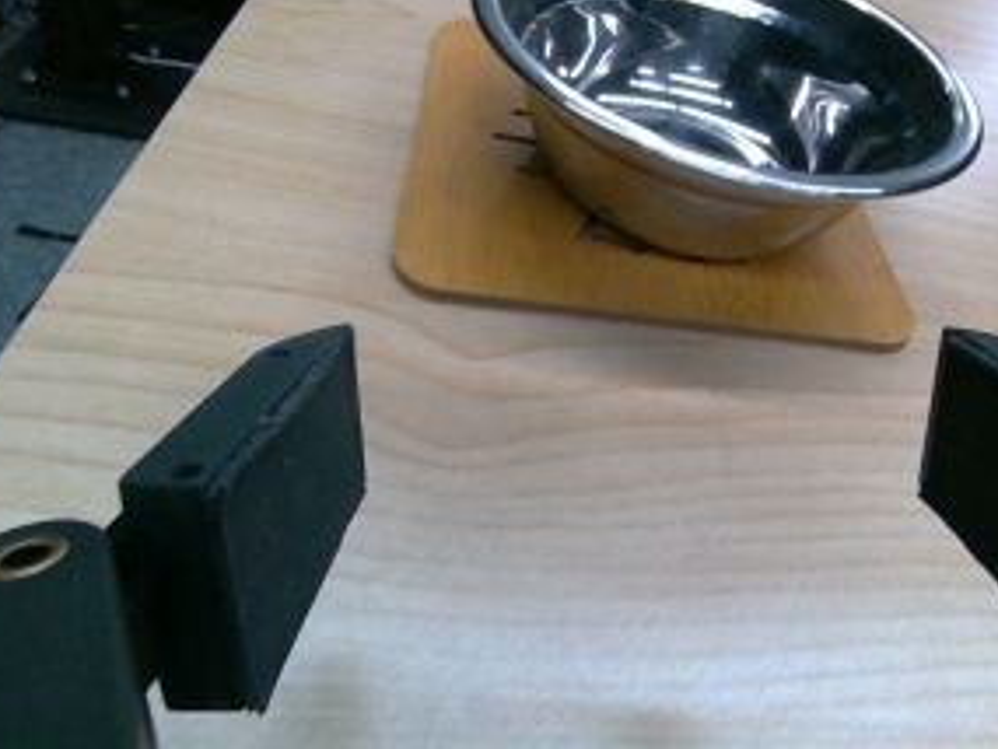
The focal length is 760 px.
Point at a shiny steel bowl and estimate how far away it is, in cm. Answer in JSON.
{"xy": [744, 106], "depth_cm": 25.1}
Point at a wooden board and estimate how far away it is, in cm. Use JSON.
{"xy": [502, 243], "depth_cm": 19.6}
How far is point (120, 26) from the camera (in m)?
1.282
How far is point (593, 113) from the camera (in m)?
0.159
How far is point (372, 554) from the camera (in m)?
0.137
